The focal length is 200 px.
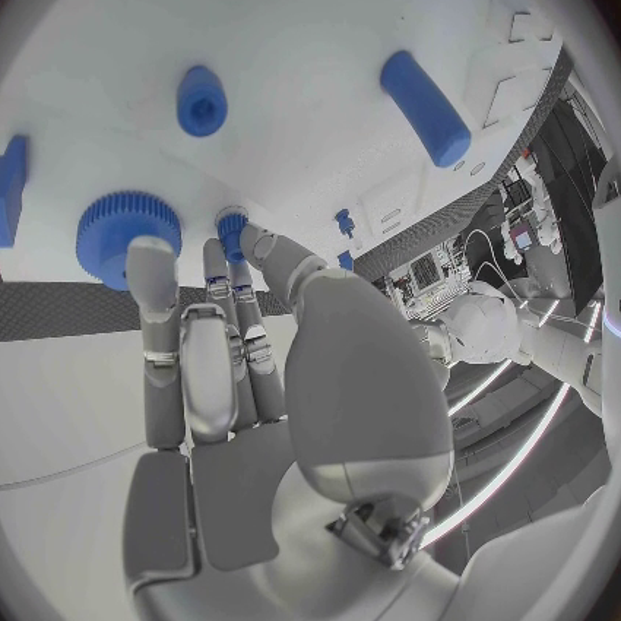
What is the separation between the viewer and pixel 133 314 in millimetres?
155

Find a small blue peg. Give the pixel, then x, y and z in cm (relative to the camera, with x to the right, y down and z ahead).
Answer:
(230, 227), at (-4.9, -4.2, 11.2)

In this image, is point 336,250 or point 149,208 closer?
point 149,208

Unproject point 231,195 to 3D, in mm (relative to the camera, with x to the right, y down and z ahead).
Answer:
(-44, -52, 98)

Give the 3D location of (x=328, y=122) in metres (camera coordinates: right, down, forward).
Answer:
(0.010, -0.072, 0.078)

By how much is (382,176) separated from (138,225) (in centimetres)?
16.4

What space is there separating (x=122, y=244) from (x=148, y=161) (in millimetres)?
33

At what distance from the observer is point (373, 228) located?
0.229 meters

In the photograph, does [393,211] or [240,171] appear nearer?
[240,171]

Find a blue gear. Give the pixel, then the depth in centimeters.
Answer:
[122, 231], 5.9 centimeters

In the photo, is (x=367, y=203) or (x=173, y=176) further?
(x=367, y=203)

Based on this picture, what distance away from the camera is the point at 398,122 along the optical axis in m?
0.092

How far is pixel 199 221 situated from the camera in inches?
4.02

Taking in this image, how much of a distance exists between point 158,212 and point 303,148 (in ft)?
0.252

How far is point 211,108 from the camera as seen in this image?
0.036m

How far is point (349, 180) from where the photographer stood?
0.432 ft

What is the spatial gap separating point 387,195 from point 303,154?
0.111 metres

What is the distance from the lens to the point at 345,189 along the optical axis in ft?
0.458

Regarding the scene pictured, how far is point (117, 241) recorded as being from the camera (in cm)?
6.0
